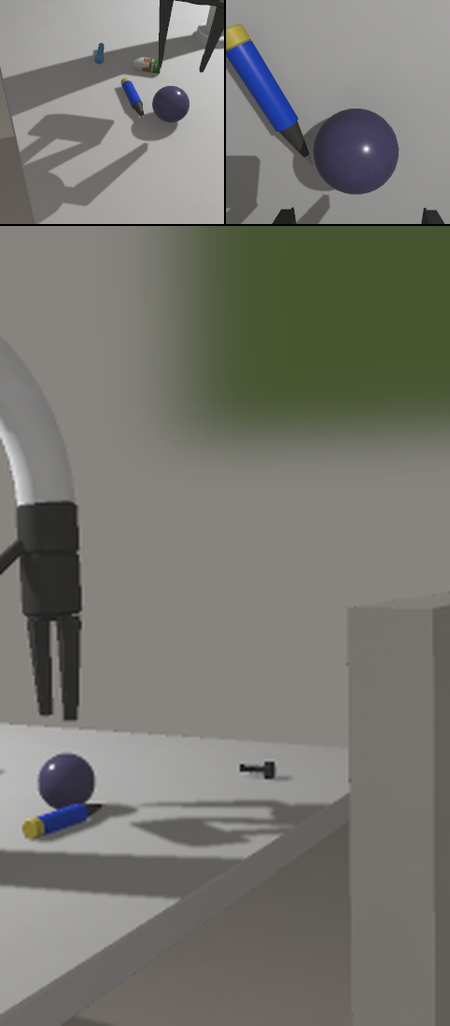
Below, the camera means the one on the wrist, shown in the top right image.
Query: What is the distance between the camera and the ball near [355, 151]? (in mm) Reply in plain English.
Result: 134 millimetres or so.
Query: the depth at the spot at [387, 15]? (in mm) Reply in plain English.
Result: 156 millimetres.
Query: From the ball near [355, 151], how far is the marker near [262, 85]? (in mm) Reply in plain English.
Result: It's about 76 millimetres.
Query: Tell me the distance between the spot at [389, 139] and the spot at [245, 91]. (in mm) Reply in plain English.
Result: Roughly 111 millimetres.
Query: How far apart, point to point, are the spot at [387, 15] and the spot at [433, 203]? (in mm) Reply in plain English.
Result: I get 160 millimetres.
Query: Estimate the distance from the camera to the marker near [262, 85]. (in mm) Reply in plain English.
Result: It's roughly 164 millimetres from the lens.
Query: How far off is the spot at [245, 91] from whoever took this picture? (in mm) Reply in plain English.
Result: It's about 187 millimetres away.
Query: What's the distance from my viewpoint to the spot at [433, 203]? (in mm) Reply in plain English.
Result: It's 206 millimetres away.
